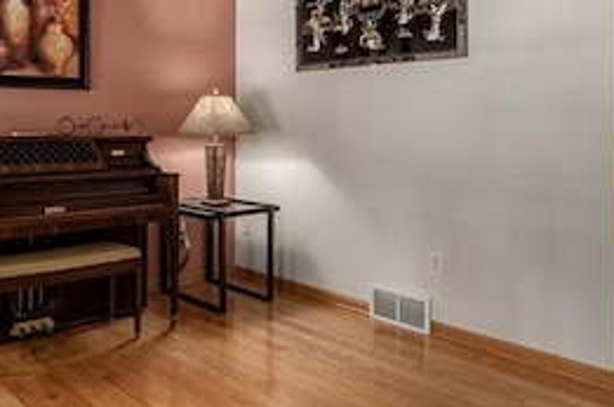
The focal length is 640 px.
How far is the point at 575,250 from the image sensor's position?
308 cm

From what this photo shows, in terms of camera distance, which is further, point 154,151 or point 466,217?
point 154,151

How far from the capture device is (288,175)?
428 centimetres

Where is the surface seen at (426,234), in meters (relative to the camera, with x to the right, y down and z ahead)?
(0.62, 0.14, 3.60)

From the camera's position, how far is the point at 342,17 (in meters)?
3.81

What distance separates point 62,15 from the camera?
3.47m

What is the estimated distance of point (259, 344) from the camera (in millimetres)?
3314

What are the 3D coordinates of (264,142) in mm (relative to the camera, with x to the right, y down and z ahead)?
(-315, -437, 4410)

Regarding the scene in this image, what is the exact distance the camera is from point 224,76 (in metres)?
4.45

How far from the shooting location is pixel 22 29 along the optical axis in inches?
130

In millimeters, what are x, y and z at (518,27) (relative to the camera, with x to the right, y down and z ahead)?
(980, -853, 3142)

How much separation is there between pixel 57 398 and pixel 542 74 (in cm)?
256

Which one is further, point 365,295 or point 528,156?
point 365,295

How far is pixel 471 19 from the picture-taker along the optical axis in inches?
130

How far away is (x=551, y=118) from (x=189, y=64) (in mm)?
2271

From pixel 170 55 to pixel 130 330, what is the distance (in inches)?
70.3

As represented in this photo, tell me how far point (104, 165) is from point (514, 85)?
82.3 inches

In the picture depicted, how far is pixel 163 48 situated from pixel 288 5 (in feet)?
2.84

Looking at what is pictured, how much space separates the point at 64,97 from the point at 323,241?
1.80m

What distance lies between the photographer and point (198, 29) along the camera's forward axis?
4.24m
